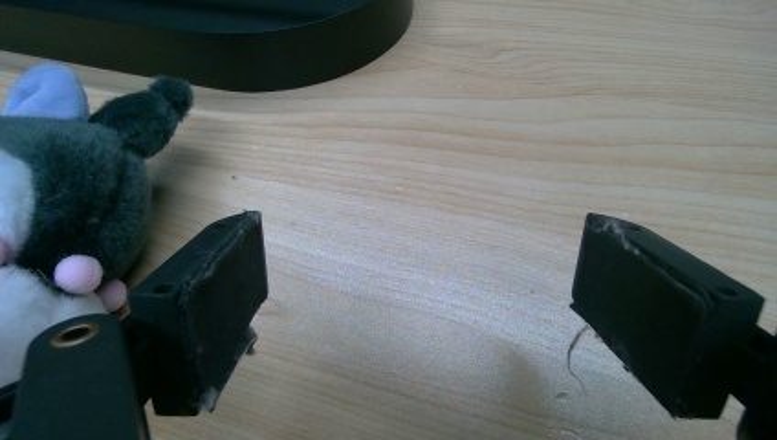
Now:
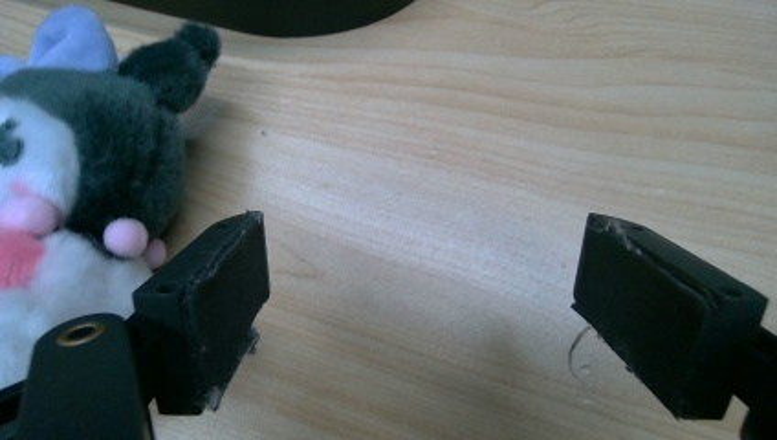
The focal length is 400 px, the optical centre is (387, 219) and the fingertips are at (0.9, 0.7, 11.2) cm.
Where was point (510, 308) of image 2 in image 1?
[480, 337]
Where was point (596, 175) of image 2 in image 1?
[559, 202]
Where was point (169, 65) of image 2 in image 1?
[138, 112]
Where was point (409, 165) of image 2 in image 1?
[375, 201]
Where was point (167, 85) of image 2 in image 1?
[135, 130]
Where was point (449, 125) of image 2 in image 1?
[414, 163]
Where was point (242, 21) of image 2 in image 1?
[218, 77]
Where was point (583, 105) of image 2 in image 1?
[543, 139]
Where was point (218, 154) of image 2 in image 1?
[188, 199]
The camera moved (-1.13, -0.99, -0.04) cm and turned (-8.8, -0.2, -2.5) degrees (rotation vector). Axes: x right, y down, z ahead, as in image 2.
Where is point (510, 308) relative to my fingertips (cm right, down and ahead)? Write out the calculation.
In image 1: (480, 337)
Lens distortion: small
Without the rotation = (480, 337) rotated by (8.8, 0.2, 2.5) degrees = (475, 277)
Parallax in x = 475 - 510 = -35 px
Pixels from centre = 475 - 387 = 88 px
Depth = (focal length * move right - pixels from centre * move ahead) / parallax = (400 * (-1.13) - 88 * (-0.04)) / (-35) = (-452 - (-3.52)) / (-35) = -448.48 / (-35) = 12.8 cm
Right of the camera = (x - centre x) * depth / focal length = (510 - 387) * 12.8 / 400 = 3.9 cm
Down from the camera = (y - centre y) * depth / focal length = (308 - 219) * 12.8 / 400 = 2.8 cm
From the fingertips = (right, down, depth) - fingertips = (3.9, 2.8, 12.8) - (0.9, 0.7, 11.2) = (3.0, 2.1, 1.6) cm
Would the fingertips close on that exact spot? no
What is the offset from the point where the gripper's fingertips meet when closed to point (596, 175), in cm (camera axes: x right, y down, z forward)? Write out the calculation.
In image 1: (559, 202)
Lens distortion: small
Without the rotation = (559, 202) rotated by (8.8, 0.2, 2.5) degrees = (566, 147)
Parallax in x = 566 - 596 = -30 px
Pixels from centre = 566 - 387 = 179 px
Depth = (focal length * move right - pixels from centre * move ahead) / parallax = (400 * (-1.13) - 179 * (-0.04)) / (-30) = (-452 - (-7.16)) / (-30) = -444.84 / (-30) = 14.8 cm
Right of the camera = (x - centre x) * depth / focal length = (596 - 387) * 14.8 / 400 = 7.7 cm
Down from the camera = (y - centre y) * depth / focal length = (175 - 219) * 14.8 / 400 = -1.6 cm
From the fingertips = (right, down, depth) - fingertips = (7.7, -1.6, 14.8) - (0.9, 0.7, 11.2) = (6.8, -2.3, 3.6) cm
Would the fingertips close on that exact spot? no
